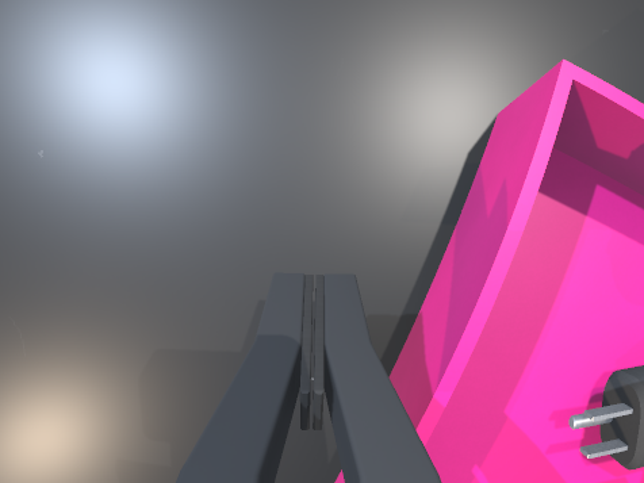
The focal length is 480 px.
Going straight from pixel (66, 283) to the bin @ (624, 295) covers 20 cm.
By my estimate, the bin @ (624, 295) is 14 cm from the camera.
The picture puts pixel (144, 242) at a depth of 15 cm.
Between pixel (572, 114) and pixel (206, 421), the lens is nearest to pixel (572, 114).
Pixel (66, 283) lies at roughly 16 cm from the camera.
